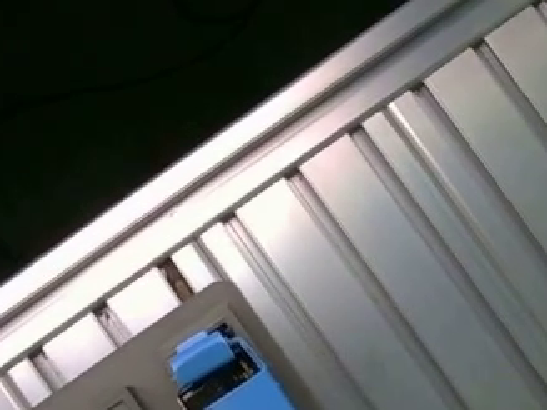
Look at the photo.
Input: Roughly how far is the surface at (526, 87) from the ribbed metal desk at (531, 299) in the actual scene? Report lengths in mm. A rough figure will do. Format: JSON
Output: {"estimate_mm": 110}
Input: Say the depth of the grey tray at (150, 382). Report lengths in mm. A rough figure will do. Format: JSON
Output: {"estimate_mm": 313}
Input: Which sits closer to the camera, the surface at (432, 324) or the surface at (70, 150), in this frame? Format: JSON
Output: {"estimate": "surface at (432, 324)"}
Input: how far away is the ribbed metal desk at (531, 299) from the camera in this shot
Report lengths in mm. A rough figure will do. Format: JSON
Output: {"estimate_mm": 343}
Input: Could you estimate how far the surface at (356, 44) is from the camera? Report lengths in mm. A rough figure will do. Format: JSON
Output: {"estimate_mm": 355}
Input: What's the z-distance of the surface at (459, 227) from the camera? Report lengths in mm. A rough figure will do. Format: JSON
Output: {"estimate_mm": 346}
